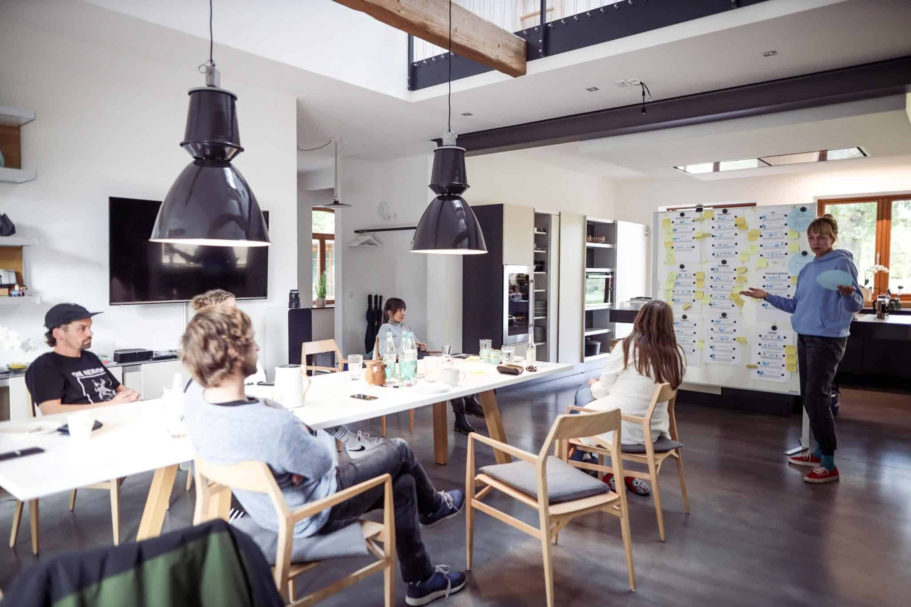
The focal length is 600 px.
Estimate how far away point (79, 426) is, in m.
2.119
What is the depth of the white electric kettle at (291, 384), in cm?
270.3
